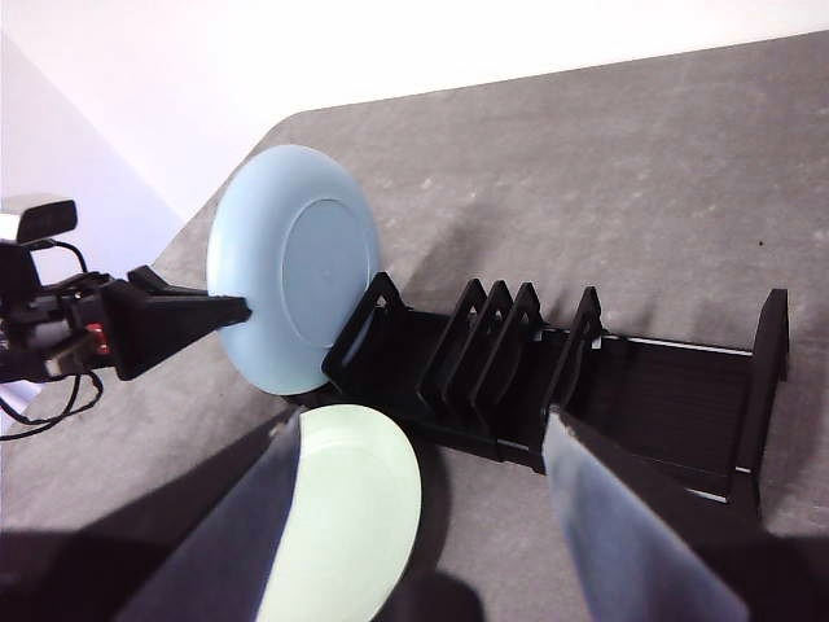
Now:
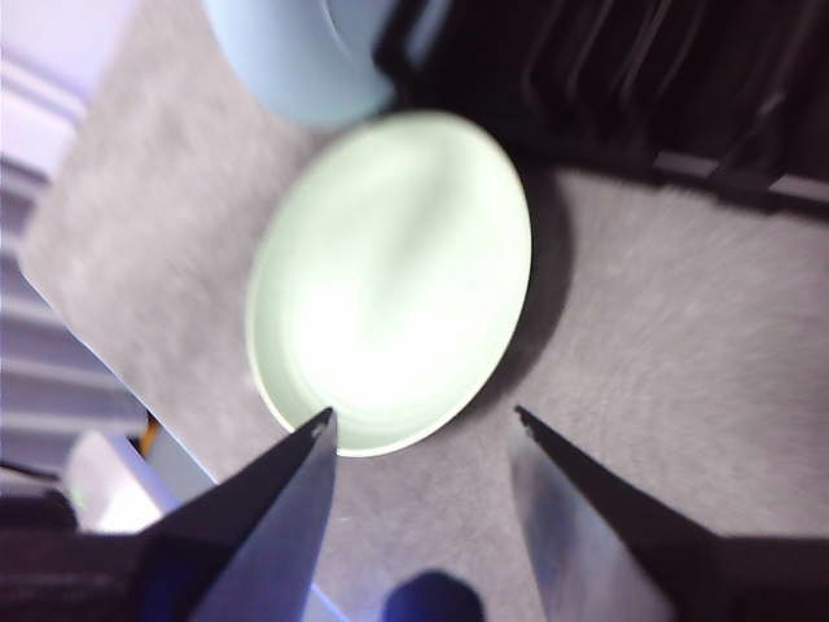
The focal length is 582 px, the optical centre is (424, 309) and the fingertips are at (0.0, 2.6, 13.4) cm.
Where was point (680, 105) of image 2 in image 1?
[510, 410]
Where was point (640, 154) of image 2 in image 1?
[488, 438]
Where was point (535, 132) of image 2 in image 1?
[424, 422]
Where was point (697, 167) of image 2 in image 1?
[520, 446]
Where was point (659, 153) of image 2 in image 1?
[498, 439]
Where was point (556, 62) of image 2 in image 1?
[436, 382]
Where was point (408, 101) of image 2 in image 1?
[337, 397]
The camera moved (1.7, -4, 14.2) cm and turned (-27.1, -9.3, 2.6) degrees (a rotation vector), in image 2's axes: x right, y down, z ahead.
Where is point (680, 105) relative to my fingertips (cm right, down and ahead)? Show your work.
In image 1: (510, 410)
Lens distortion: small
Without the rotation = (510, 410) rotated by (27.1, 9.3, -2.6) degrees = (615, 119)
Disparity in x = 615 - 680 = -65 px
Pixels from centre = 615 - 424 = 191 px
Depth = (focal length * move right - pixels from centre * move ahead) / disparity = (582 * 1.7 - 191 * 14.2) / (-65) = (989.4 - 2712.2) / (-65) = -1722.8 / (-65) = 26.5 cm
Right of the camera = (x - centre x) * depth / focal length = (680 - 424) * 26.5 / 582 = 11.7 cm
Down from the camera = (y - centre y) * depth / focal length = (105 - 309) * 26.5 / 582 = -9.3 cm
Offset = (right, down, depth) - fingertips = (11.7, -9.3, 26.5) - (0.0, 2.6, 13.4) = (11.7, -11.9, 13.1) cm
Between the fingers? no
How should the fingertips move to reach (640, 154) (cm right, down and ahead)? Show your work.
In image 1: (488, 438)
Lens distortion: small
Without the rotation = (488, 438) rotated by (27.1, 9.3, -2.6) degrees = (589, 151)
Disparity in x = 589 - 640 = -51 px
Pixels from centre = 589 - 424 = 165 px
Depth = (focal length * move right - pixels from centre * move ahead) / disparity = (582 * 1.7 - 165 * 14.2) / (-51) = (989.4 - 2343) / (-51) = -1353.6 / (-51) = 26.5 cm
Right of the camera = (x - centre x) * depth / focal length = (640 - 424) * 26.5 / 582 = 9.8 cm
Down from the camera = (y - centre y) * depth / focal length = (154 - 309) * 26.5 / 582 = -7.1 cm
Offset = (right, down, depth) - fingertips = (9.8, -7.1, 26.5) - (0.0, 2.6, 13.4) = (9.8, -9.7, 13.1) cm
Between the fingers? no
